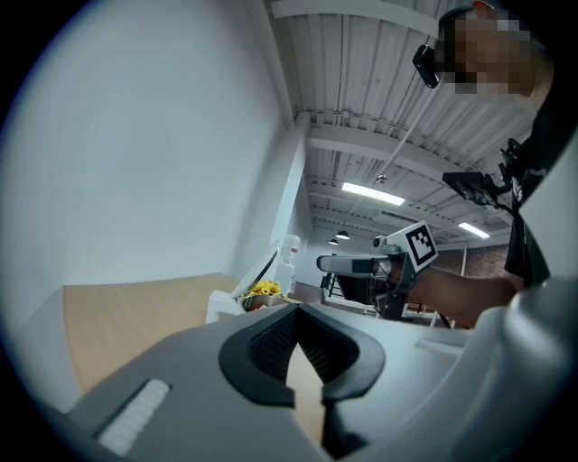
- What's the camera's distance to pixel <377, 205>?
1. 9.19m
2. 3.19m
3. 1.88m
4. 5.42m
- 2
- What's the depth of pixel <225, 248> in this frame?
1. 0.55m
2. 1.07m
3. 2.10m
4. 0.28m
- 2
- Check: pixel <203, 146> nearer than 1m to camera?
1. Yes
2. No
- 1
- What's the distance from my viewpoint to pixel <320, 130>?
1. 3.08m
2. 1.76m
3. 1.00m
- 2
